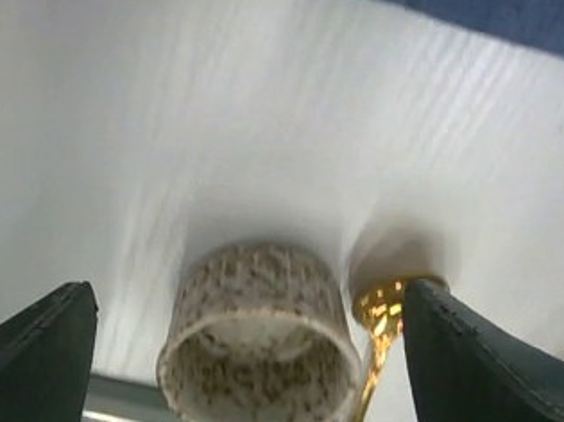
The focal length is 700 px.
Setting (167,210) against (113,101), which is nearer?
(113,101)

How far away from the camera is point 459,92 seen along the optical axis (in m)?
0.22

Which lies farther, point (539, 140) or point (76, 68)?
point (539, 140)

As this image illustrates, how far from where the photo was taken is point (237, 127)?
23.0cm

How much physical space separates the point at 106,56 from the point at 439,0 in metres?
0.10

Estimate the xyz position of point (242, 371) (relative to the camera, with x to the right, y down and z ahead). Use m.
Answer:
(-0.016, 0.065, 0.286)

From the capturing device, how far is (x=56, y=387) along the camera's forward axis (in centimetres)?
11.8

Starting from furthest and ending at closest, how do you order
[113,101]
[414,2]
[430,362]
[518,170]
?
[518,170]
[113,101]
[414,2]
[430,362]

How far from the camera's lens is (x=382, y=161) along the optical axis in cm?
24.0

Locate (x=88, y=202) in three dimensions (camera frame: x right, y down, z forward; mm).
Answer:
(-69, -3, 247)

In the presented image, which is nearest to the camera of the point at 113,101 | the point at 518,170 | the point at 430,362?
the point at 430,362

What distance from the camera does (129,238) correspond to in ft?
0.85

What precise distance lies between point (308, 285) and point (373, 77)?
0.07 m

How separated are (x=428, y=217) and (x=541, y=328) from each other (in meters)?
0.08

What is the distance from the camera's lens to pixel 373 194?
0.25m

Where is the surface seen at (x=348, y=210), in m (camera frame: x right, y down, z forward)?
(0.023, 0.000, 0.252)

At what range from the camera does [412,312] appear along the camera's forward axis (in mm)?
141

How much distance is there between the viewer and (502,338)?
109mm

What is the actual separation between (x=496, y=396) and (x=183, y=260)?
0.18 meters

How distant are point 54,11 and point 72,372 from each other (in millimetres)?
120

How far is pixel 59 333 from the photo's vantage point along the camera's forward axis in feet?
0.39

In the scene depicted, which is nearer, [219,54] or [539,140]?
[219,54]

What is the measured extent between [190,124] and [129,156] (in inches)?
0.98
